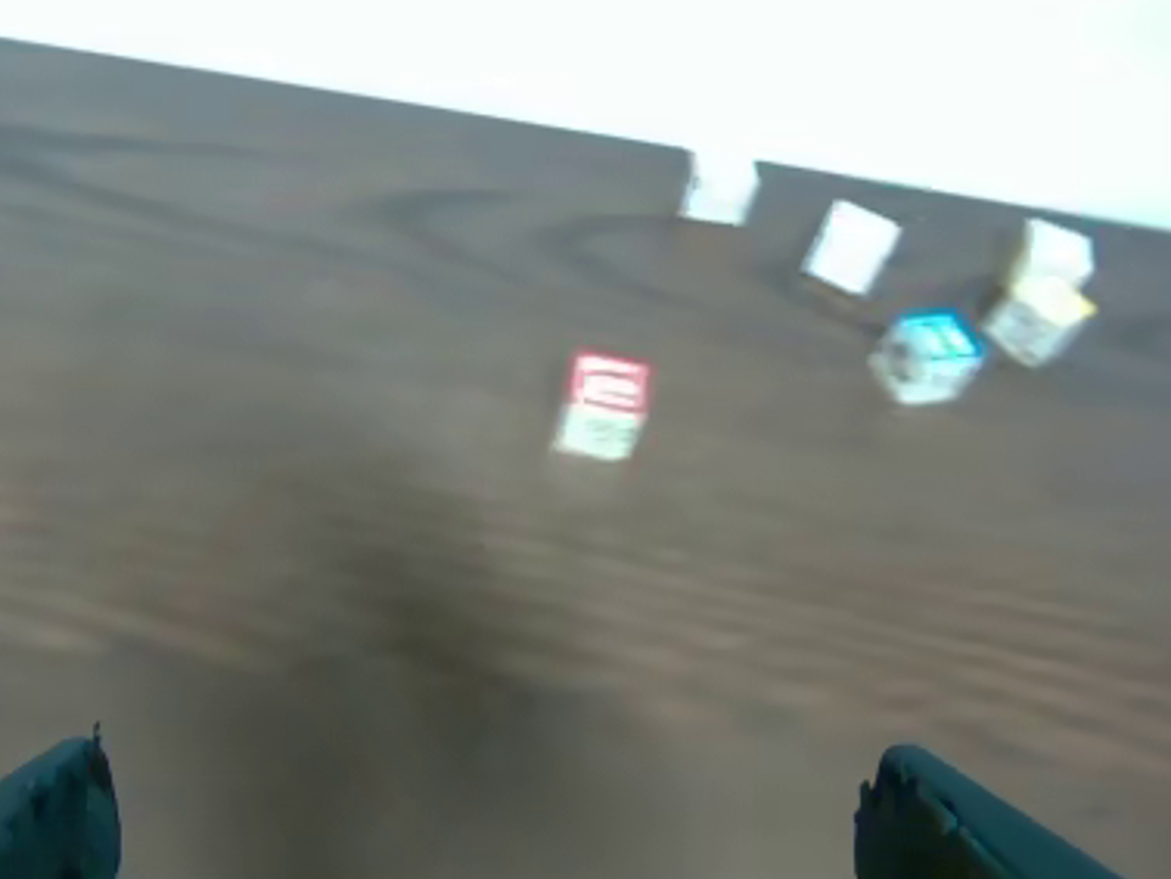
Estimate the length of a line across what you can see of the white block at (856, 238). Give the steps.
Physical size ~ 4.0 cm
Edges: (834, 283), (870, 211)
Size in the image = sqrt((870 - 834)**2 + (283 - 211)**2) = 80 px
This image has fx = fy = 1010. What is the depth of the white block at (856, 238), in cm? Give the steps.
Depth = focal length * physical size / size in the image = 1010 * 4.0 / 80 = 50.5 cm
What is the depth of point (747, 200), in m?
0.53
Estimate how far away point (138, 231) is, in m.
0.46
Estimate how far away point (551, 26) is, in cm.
52.3
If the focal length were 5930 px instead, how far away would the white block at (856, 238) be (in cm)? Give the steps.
Depth = focal length * physical size / size in the image = 5930 * 4.0 / 80 = 296.5 cm
